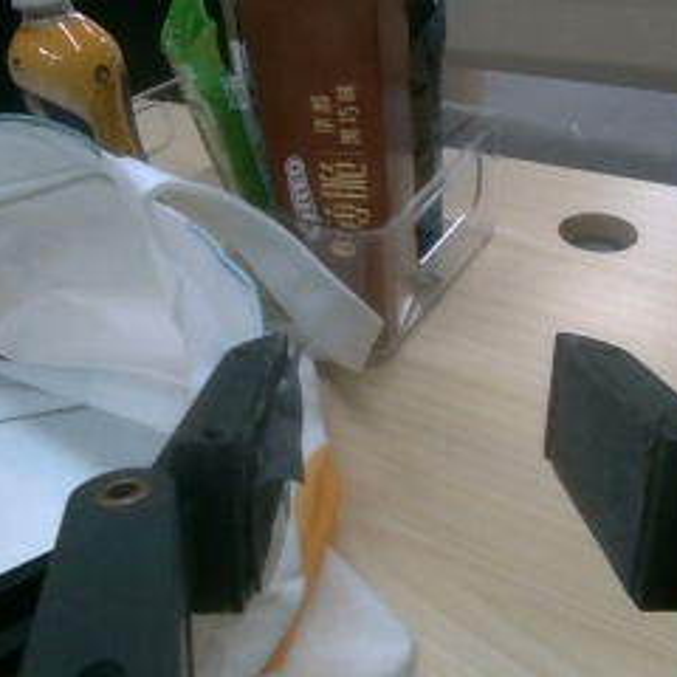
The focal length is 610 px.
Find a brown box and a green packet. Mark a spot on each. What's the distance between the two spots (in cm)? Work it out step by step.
Brown box: pixel (328, 46), depth ≈ 22.8 cm
Green packet: pixel (190, 29), depth ≈ 28.2 cm
Difference across the image ≈ 7.5 cm
Depth difference = 28.2 - 22.8 = 5.4 cm
Total distance = √(difference across the image² + depth difference²) = √(7.5² + 5.4²) = 9.2 cm
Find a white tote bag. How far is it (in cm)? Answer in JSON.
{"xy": [12, 311], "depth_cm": 33.0}
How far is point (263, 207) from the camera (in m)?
0.30
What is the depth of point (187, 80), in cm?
27.9
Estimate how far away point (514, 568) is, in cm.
23.0
